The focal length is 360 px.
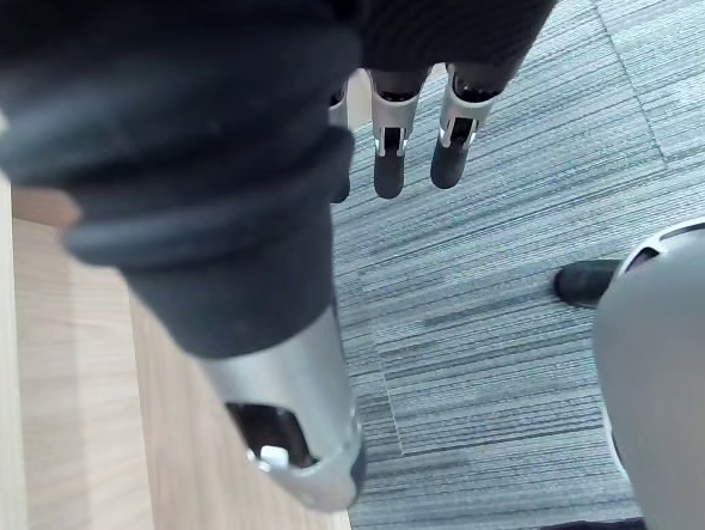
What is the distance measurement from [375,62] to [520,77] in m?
0.631

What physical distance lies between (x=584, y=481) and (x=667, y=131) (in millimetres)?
488

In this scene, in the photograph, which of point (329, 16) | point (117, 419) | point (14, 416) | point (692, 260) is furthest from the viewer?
point (117, 419)

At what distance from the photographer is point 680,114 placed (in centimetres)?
50.2

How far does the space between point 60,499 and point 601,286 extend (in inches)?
32.43

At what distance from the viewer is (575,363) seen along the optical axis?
50.5cm

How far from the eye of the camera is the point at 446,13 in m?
0.059

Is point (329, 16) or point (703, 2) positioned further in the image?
point (703, 2)

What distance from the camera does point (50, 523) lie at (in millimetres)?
492

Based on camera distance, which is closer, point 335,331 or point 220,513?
point 335,331

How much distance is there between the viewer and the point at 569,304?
0.516 metres

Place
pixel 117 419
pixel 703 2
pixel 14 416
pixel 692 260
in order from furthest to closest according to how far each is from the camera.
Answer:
pixel 117 419 → pixel 703 2 → pixel 14 416 → pixel 692 260

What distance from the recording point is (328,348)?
0.064 metres

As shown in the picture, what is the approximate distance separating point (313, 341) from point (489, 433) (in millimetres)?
564

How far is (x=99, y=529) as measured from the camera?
54.4 cm

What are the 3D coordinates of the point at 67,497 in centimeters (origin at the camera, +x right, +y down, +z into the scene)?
(-42.8, 34.9, 52.4)

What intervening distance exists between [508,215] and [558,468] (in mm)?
363

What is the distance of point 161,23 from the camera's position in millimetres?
36

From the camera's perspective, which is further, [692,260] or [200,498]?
[200,498]

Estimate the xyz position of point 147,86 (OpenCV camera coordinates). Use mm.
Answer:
(-21, -18, 37)

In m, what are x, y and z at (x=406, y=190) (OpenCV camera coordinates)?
(0.091, -0.127, 0.625)

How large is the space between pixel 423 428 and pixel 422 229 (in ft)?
1.048

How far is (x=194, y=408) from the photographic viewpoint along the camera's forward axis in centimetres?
62.6
